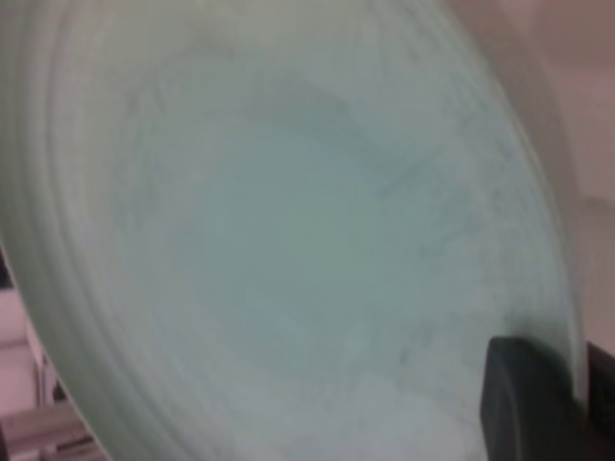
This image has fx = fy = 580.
[request] What's the depth of the spot at (584, 265) in this frame? Tell me briefly.
[reply] 6.3 inches from the camera.
[request] which one is more distant the spot at (578, 62) or the spot at (532, 403)
Answer in a sentence.
[reply] The spot at (578, 62) is more distant.
[request] From the camera, how far is the spot at (592, 176)? Answer in a sentence.
[reply] I'd say 6.1 inches.
[request] Does the camera see the spot at (567, 342) from a shorter distance than the spot at (612, 86)?
[reply] yes
